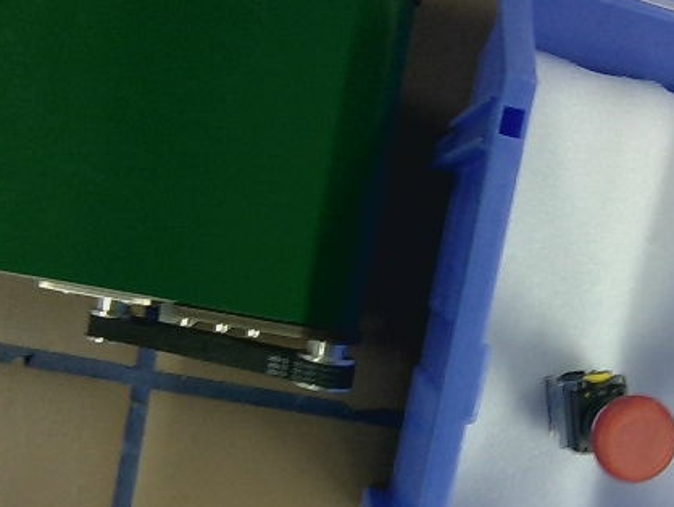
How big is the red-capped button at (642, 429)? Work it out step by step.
Real size ≈ 3.7 cm
Edge pixels: (604, 468), (665, 407)
Size in the image = √((665 − 604)² + (468 − 407)²) = 86 px
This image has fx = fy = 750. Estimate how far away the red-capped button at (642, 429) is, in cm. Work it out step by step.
Depth = focal length × real size ÷ size in the image = 750 × 3.7 ÷ 86 = 32.3 cm
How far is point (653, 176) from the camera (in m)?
0.388
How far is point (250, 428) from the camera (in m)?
0.401
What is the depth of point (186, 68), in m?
0.310
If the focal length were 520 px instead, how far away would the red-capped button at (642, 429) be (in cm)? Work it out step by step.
Depth = focal length × real size ÷ size in the image = 520 × 3.7 ÷ 86 = 22.4 cm
